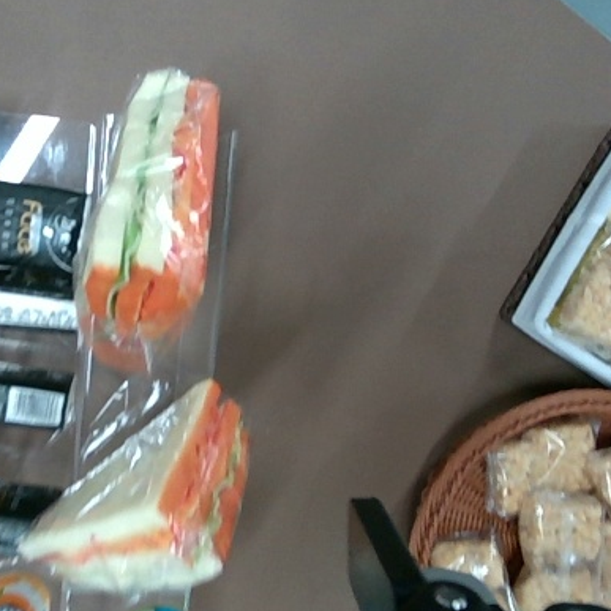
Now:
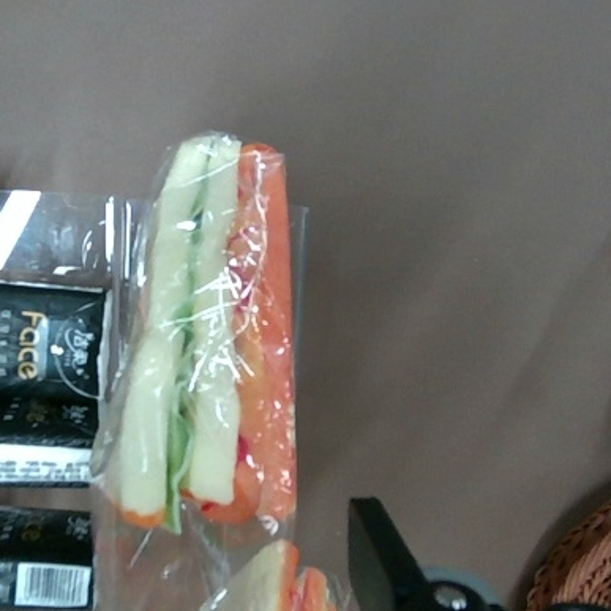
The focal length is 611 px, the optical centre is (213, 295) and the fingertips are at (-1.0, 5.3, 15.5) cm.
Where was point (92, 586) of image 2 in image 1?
[65, 408]
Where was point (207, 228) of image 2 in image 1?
[160, 124]
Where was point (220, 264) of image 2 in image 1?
[167, 145]
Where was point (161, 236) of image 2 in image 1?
[129, 126]
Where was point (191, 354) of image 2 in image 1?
[143, 193]
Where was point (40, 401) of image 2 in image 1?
[32, 270]
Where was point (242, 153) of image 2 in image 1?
[189, 82]
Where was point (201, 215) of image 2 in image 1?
[157, 117]
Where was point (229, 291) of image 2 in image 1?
[172, 162]
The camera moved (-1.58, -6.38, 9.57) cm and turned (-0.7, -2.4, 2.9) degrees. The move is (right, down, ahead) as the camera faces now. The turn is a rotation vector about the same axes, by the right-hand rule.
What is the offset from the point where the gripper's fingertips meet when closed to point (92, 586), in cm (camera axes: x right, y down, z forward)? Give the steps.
Same point in image 1: (65, 408)
Lens distortion: small
With the camera's turn undone = (65, 408) rotated by (0.7, 2.4, -2.9) degrees = (98, 406)
Parallax in y = 406 - 586 = -180 px
Pixels from centre = 406 - 295 = 111 px
Depth = (focal length · move down - pixels from centre · move ahead) / parallax = (611 · (-6.38) - 111 · 9.57) / (-180) = (-3898.18 - 1062.27) / (-180) = -4960.45 / (-180) = 27.6 cm
Right of the camera ≈ -5.5 cm
Down from the camera ≈ 13.3 cm
From the fingertips = (right, down, depth) - fingertips = (-5.5, 13.3, 27.6) - (-1.0, 5.3, 15.5) = (-4.5, 8.0, 12.1) cm
Between the fingers? no
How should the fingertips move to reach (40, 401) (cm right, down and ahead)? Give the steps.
Same point in image 1: (32, 270)
Lens distortion: small
With the camera's turn undone = (32, 270) rotated by (0.7, 2.4, -2.9) degrees = (58, 271)
Parallax in y = 271 - 401 = -130 px
Pixels from centre = 271 - 295 = -24 px
Depth = (focal length · move down - pixels from centre · move ahead) / parallax = (611 · (-6.38) - (-24) · 9.57) / (-130) = (-3898.18 - (-229.68)) / (-130) = -3668.5 / (-130) = 28.2 cm
Right of the camera = (x - centre x) · depth / focal length = (40 - 213) · 28.2 / 611 = -8.0 cm
Down from the camera = (y - centre y) · depth / focal length = (401 - 295) · 28.2 / 611 = 4.9 cm
From the fingertips = (right, down, depth) - fingertips = (-8.0, 4.9, 28.2) - (-1.0, 5.3, 15.5) = (-7.0, -0.4, 12.7) cm
Between the fingers? no
